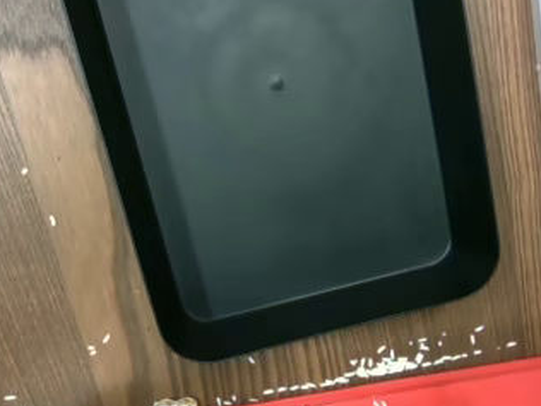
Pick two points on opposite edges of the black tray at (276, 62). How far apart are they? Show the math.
True size ≈ 21.0 cm
Opposite edges: (111, 161), (473, 71)
Size in pixels = √((473 − 111)² + (161 − 71)²) = 373 px
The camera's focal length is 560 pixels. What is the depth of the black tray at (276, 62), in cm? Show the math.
Depth = focal length × true size ÷ size in pixels = 560 × 21.0 ÷ 373 = 31.5 cm
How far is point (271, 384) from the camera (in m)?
0.346
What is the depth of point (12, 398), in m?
0.336
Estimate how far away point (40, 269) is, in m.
0.322
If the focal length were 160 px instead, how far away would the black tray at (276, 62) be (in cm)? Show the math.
Depth = focal length × true size ÷ size in pixels = 160 × 21.0 ÷ 373 = 9.0 cm
